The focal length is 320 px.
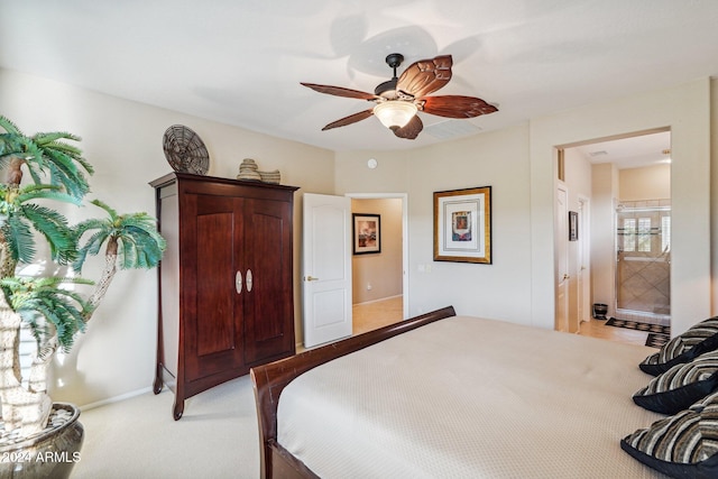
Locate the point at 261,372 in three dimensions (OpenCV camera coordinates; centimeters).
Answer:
(-49, 67, 163)

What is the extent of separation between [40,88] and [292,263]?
2.37 metres

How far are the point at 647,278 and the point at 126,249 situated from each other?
22.7 ft

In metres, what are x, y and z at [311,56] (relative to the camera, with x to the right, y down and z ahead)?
(-0.32, -1.22, 2.15)

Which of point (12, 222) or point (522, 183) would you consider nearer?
point (12, 222)

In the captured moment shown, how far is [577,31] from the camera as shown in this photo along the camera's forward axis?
1.93 meters

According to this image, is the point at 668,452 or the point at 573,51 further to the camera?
the point at 573,51

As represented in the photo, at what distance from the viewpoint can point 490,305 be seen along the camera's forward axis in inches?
149

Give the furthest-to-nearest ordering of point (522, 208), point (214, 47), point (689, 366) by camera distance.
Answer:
point (522, 208), point (214, 47), point (689, 366)

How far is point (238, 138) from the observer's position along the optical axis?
11.6 ft

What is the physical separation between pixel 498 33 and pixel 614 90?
1534mm

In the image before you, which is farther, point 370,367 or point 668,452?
point 370,367

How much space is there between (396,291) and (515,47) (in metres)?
5.82

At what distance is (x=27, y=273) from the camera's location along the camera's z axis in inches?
93.3

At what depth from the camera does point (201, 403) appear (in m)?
2.72

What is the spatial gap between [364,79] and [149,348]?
9.77 ft

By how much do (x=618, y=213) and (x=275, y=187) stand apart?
5.56 metres

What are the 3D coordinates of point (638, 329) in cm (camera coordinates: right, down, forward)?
(404, 130, 468)

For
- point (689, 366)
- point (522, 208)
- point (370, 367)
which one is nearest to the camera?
point (689, 366)

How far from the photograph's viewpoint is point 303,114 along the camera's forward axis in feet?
10.4

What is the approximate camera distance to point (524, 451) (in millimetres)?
1045

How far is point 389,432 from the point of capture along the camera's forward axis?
1180 millimetres

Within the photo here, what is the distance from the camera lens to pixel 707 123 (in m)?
2.51
